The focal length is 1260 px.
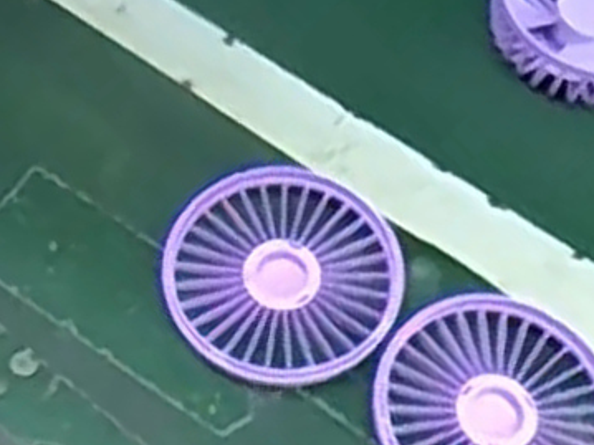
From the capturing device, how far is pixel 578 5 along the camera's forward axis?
0.60 metres

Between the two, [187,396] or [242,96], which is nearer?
[187,396]

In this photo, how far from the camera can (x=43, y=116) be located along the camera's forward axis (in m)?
0.52

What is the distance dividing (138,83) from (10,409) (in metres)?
0.15

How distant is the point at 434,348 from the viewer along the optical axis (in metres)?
0.48

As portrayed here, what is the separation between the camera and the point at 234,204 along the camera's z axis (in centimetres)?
50.0

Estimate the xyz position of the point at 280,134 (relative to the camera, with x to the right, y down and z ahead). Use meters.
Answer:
(-0.007, -0.037, 0.539)

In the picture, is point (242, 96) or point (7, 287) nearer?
point (7, 287)

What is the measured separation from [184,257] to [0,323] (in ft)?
0.25

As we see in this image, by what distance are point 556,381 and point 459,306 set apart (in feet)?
0.14

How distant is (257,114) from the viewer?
0.54 metres

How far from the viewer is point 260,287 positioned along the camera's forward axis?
48.3 cm

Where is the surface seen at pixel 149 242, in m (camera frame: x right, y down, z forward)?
(-0.057, 0.008, 0.486)

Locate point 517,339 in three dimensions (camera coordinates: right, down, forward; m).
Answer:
(0.081, 0.044, 0.489)

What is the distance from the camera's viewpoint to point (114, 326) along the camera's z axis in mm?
473

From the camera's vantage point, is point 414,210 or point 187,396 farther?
point 414,210

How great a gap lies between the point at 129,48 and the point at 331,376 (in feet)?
0.57

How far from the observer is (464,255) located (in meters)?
0.51

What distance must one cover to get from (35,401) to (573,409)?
196mm

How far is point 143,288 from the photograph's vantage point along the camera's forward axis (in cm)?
48.0
